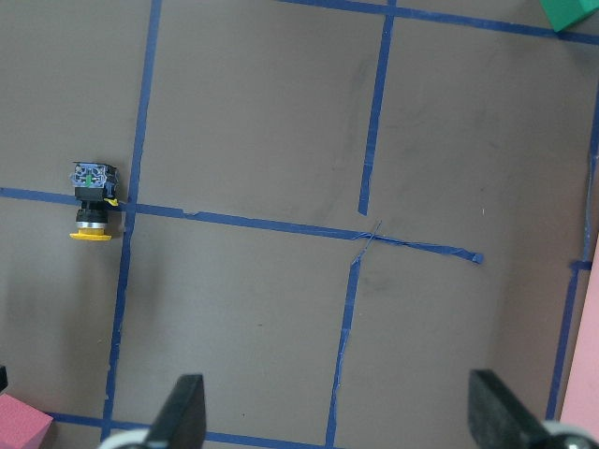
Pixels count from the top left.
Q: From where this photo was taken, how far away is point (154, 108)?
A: Approx. 45.4 cm
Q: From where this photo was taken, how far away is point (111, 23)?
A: Approx. 44.9 cm
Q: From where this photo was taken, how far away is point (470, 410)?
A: Approx. 14.5 cm
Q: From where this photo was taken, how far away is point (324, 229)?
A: Approx. 46.1 cm
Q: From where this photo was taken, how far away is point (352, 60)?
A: Approx. 45.2 cm
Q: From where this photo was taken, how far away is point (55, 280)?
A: Approx. 46.2 cm
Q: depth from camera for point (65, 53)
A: Approx. 45.0 cm
